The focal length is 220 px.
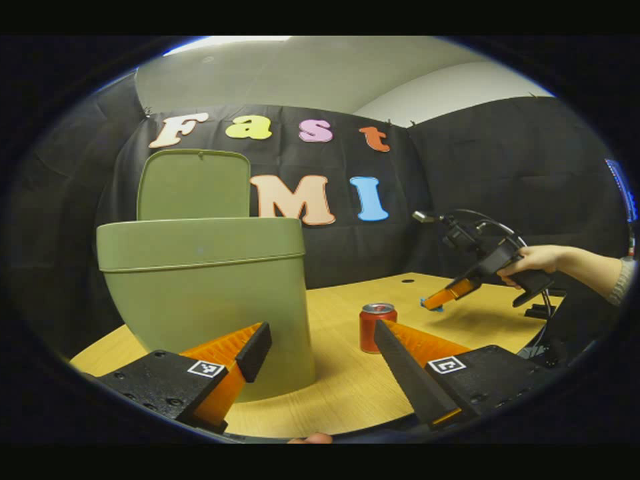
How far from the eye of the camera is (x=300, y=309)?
217mm

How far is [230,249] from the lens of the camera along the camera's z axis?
174mm

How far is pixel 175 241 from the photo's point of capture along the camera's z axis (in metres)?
0.147

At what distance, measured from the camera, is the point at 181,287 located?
0.496 feet

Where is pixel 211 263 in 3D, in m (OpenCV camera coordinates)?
(-0.096, 0.023, 0.165)

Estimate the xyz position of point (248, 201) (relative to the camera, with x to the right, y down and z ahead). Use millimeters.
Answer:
(-144, -90, 398)

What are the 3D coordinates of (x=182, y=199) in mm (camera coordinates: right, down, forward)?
(-258, -87, 325)

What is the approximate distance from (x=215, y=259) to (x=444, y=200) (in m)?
1.137

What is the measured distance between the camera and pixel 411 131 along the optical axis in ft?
3.629

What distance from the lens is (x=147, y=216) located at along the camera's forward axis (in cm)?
28.3

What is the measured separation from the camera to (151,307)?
134 millimetres

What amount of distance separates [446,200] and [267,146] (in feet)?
3.250

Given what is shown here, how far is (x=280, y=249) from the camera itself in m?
0.200

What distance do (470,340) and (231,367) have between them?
0.442m

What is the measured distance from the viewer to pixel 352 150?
3.457ft

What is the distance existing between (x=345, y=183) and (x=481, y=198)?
692 millimetres

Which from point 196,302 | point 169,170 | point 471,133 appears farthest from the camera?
point 471,133

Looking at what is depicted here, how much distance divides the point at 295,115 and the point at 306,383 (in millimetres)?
1326

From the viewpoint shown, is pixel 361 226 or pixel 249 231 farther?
pixel 361 226

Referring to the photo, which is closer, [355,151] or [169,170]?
[169,170]

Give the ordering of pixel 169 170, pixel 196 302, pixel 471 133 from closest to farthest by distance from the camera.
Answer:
1. pixel 196 302
2. pixel 169 170
3. pixel 471 133

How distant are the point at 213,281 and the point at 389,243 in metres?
0.982
